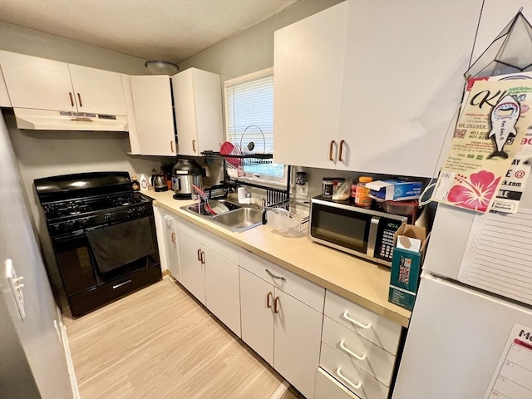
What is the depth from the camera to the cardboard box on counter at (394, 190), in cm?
98.8
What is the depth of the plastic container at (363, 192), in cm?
108.4
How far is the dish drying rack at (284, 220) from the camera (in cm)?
144.6
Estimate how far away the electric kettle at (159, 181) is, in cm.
256.8
